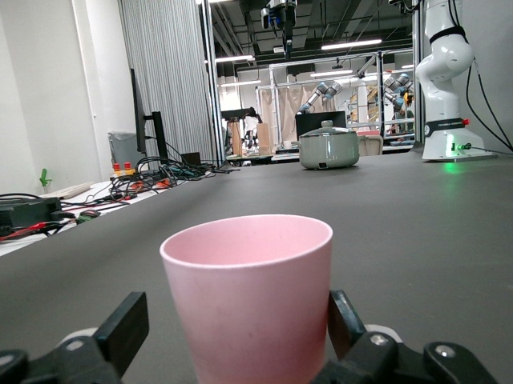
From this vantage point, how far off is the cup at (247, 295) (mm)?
About 113 millimeters
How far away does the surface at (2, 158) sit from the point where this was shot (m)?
About 2.36 meters
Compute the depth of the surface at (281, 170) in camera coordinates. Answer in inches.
About 54 inches
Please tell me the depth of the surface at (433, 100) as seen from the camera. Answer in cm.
About 110 centimeters
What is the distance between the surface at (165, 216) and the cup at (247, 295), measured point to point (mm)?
About 526 millimeters
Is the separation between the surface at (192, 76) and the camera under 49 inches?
No
